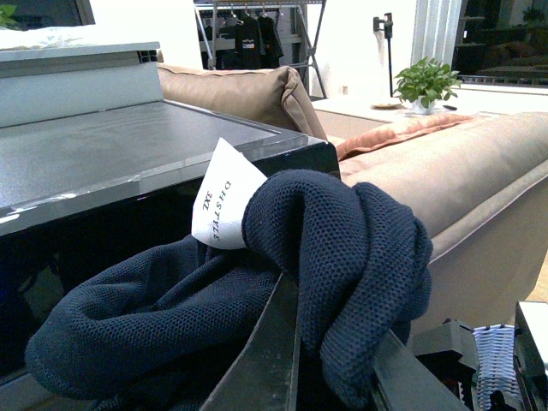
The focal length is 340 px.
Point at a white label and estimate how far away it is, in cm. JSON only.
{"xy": [231, 181], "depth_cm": 11.1}
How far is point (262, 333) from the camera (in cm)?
6.7
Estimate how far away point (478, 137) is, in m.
0.73
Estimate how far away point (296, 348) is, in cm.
6.4
